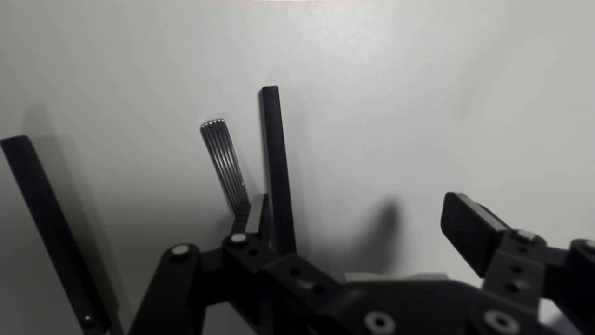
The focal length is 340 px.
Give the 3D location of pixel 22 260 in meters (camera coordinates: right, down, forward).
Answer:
(-0.149, 0.049, 0.184)

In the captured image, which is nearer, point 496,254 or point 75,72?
point 496,254

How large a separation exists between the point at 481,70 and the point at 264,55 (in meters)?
0.126

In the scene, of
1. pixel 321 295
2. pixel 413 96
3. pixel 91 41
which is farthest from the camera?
pixel 413 96

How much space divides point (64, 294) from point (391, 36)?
0.762ft

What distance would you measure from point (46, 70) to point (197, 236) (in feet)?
0.373

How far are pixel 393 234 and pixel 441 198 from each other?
37mm

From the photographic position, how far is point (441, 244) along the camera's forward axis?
0.216 meters

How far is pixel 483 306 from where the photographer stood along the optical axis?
7.4cm

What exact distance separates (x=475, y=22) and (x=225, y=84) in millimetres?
145

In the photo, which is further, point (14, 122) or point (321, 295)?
point (14, 122)

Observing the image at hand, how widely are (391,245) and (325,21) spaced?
137mm

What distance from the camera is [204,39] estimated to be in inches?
6.94

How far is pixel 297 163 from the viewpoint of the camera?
0.194m

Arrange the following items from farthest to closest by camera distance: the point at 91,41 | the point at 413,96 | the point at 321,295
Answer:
the point at 413,96 > the point at 91,41 > the point at 321,295

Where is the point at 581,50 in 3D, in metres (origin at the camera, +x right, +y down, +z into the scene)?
(0.171, -0.072, 0.206)

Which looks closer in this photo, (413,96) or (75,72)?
(75,72)

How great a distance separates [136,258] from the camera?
19.2 centimetres

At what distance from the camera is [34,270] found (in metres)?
0.186

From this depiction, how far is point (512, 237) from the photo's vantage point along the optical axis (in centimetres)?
11.5

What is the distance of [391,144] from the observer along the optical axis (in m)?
0.200

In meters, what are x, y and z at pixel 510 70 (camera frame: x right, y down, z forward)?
(0.126, -0.058, 0.201)

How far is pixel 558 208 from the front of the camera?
0.223 m
